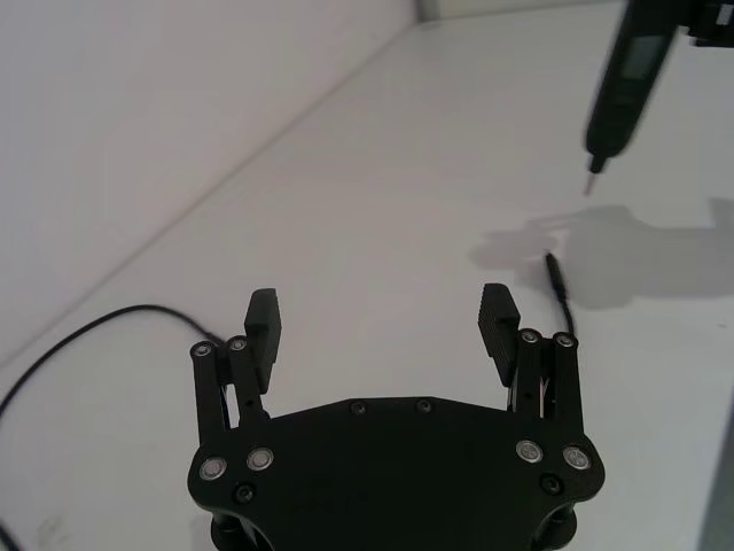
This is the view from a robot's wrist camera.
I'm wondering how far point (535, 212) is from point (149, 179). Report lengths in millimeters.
425 mm.

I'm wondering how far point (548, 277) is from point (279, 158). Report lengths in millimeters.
379 mm.

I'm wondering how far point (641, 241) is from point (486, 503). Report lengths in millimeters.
287 mm.

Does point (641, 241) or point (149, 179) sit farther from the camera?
Point (149, 179).

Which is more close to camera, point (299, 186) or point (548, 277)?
Point (548, 277).

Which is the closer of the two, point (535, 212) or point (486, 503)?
Point (486, 503).

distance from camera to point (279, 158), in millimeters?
570 mm.

